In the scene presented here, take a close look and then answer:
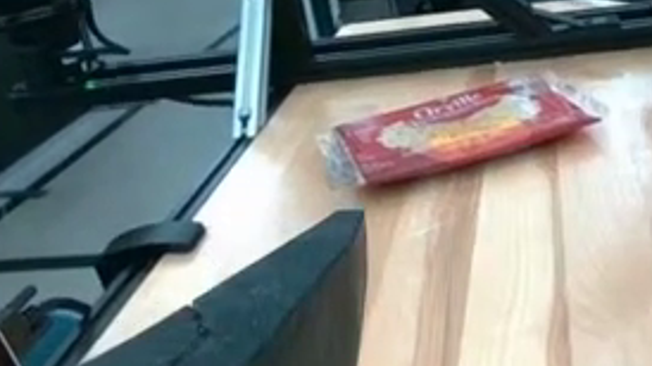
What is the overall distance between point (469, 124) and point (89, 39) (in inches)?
16.58

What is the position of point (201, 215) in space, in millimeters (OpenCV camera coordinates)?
(-75, 19, 505)

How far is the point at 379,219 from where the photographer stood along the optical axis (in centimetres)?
44.7

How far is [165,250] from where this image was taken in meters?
0.467

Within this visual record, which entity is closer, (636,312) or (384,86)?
(636,312)

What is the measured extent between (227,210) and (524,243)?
19.6 centimetres

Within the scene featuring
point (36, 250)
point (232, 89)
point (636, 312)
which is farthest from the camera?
point (36, 250)

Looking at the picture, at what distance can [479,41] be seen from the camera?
641 millimetres

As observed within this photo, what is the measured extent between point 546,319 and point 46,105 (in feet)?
1.919

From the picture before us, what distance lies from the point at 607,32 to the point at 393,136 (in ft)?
0.761

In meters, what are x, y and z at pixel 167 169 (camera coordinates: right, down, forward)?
(-0.518, -0.051, 2.745)

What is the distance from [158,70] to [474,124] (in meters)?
0.369

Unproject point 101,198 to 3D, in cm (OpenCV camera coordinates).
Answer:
(-70.7, 4.2, 266.3)

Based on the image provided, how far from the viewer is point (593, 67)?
1.928ft

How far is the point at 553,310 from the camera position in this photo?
13.33 inches

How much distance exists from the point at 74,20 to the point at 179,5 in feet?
10.658

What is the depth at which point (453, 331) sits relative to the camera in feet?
1.126

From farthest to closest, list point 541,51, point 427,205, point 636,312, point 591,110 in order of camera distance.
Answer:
point 541,51, point 591,110, point 427,205, point 636,312

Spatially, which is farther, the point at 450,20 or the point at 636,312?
the point at 450,20

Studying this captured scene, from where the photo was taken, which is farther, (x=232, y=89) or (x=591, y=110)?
(x=232, y=89)

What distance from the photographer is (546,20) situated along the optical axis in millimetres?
623

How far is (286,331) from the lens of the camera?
0.075 metres

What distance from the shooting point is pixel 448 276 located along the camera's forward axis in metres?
0.380
